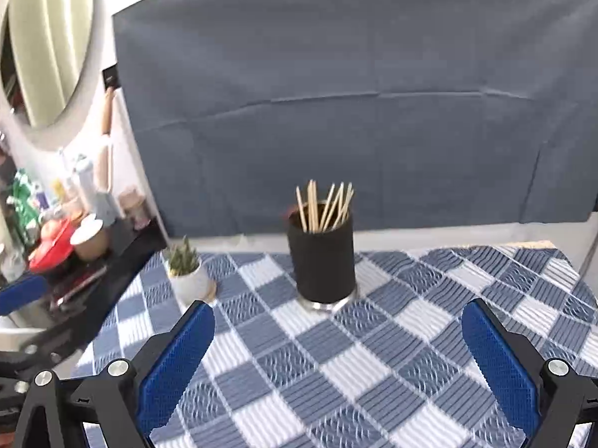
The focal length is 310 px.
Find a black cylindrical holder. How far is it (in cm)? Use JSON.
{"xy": [322, 257], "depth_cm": 46.8}
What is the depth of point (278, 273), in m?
0.616
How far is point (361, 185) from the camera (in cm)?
65.0
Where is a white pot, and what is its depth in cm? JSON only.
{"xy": [194, 286], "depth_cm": 52.4}
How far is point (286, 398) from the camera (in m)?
0.374
